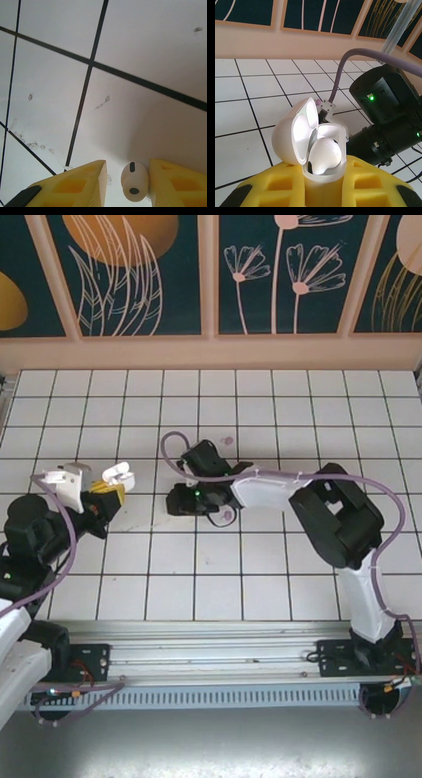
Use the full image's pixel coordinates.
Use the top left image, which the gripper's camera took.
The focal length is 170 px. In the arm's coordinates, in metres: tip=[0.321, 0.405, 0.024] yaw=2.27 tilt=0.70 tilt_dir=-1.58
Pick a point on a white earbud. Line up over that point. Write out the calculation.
White earbud: pixel (135, 183)
Going straight down, the gripper lands at: (128, 167)
Gap right in the picture ≈ 0.007 m
Gap up in the picture ≈ -0.006 m
Picture right, in the arm's axes = (cos(yaw), sin(yaw)) = (cos(2.27), sin(2.27)) = (-0.644, 0.765)
Picture up, in the arm's axes = (-sin(yaw), cos(yaw)) = (-0.765, -0.644)
Move = gap right × picture right + gap up × picture up = 0.007 × (-0.644, 0.765) + (-0.006) × (-0.765, -0.644) = (0.000, 0.009) m
New position = tip + move = (0.321, 0.405) + (0.000, 0.009) = (0.321, 0.414) m
Length of the move = √(0.000² + 0.009²) = 0.009 m
Lined up before moving (within 0.02 m)? 0.009 < 0.02, so yes
